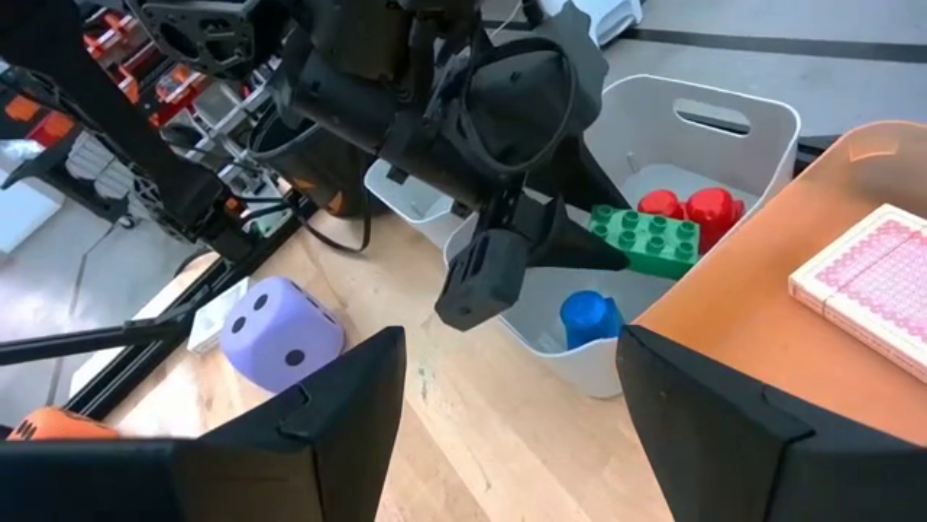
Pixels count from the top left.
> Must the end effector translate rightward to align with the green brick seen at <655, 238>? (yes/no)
yes
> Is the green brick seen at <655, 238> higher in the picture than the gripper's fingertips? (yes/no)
yes
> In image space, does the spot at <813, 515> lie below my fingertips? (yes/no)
yes
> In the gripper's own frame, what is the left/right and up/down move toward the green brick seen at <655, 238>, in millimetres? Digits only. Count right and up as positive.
[100, -26]
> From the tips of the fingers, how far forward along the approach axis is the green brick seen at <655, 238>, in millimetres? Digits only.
163
